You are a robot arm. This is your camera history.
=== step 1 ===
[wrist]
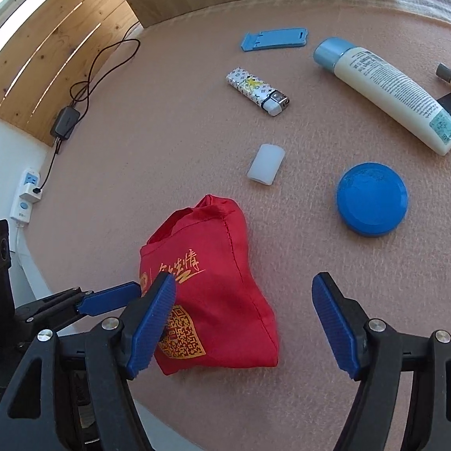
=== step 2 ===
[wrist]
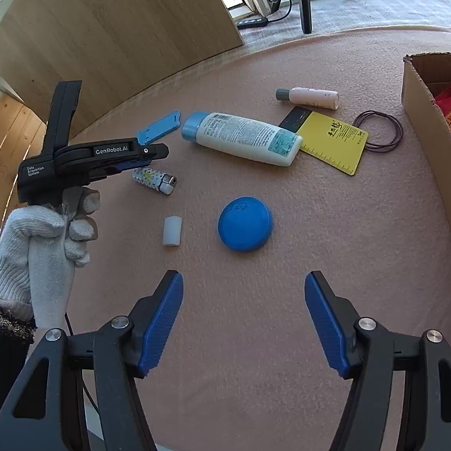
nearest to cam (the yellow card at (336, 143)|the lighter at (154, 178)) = The yellow card.
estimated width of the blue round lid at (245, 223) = 0.051 m.
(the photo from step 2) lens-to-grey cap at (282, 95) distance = 0.251 m.
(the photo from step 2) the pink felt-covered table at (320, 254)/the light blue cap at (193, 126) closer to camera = The pink felt-covered table.
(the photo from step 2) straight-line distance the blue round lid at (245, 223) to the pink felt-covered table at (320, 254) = 0.070 m.
